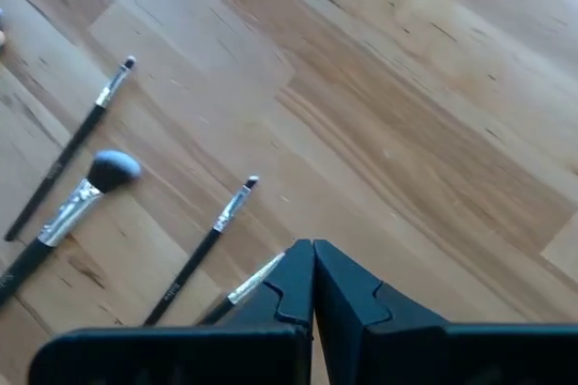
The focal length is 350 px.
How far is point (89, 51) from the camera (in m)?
0.235
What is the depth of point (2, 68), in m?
0.242
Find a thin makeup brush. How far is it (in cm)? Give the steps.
Position in the image: (88, 127)
Edges: (9, 241), (133, 58)
Size in pixels = √((133 − 9)² + (241 − 58)²) = 221 px
Real size ≈ 14.2 cm
Depth = focal length × real size ÷ size in pixels = 350 × 14.2 ÷ 221 = 22.5 cm
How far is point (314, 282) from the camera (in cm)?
8.2
